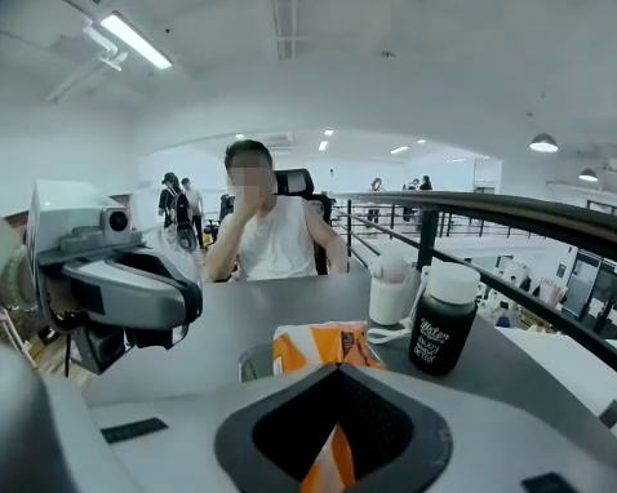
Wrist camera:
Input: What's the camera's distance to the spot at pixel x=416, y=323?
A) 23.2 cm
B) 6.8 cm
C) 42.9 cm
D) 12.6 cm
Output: A
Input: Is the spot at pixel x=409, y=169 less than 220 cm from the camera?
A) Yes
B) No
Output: B
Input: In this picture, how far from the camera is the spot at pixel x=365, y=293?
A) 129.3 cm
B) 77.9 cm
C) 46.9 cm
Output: C
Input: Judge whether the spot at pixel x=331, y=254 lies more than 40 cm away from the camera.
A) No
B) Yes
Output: B
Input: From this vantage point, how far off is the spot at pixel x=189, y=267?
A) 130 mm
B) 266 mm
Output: A
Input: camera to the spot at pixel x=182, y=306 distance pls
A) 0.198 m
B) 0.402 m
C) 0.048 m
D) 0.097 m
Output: D
